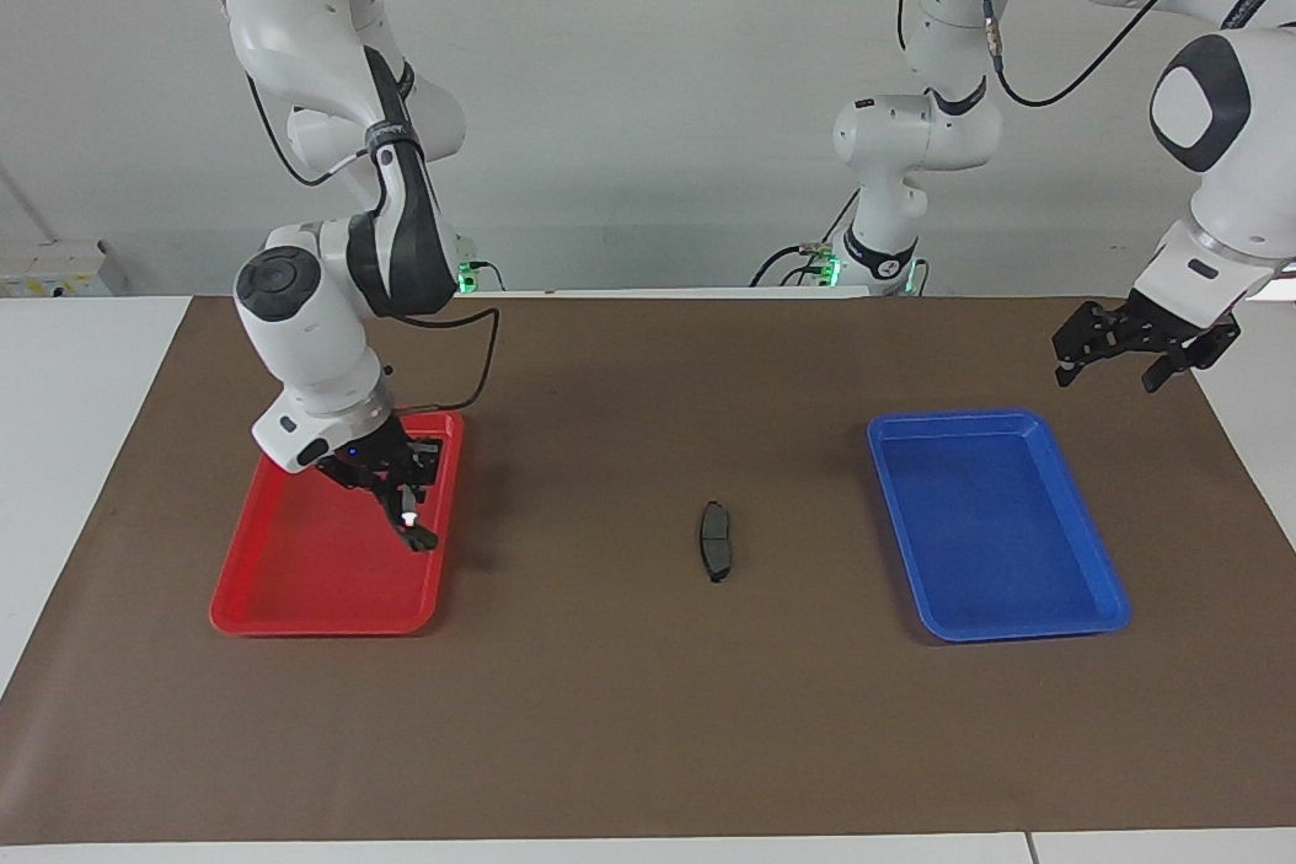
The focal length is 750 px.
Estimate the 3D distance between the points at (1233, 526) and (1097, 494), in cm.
17.8
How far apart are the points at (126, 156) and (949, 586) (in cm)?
190.1
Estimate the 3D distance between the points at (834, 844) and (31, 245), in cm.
218.5
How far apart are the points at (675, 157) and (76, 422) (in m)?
1.277
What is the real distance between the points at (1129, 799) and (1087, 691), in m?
0.116
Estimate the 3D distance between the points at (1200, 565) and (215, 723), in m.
1.214
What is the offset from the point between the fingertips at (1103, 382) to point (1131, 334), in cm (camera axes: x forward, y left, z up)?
-7.8, 2.0, 3.8
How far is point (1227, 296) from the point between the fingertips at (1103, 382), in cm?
20.8
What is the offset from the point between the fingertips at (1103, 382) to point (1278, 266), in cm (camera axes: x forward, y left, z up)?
-19.4, -1.9, 7.5
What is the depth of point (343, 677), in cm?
87.5
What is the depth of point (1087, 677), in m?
0.888
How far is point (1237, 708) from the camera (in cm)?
87.5
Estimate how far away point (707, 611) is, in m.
0.929
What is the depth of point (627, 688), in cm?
87.4
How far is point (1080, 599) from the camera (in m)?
0.945
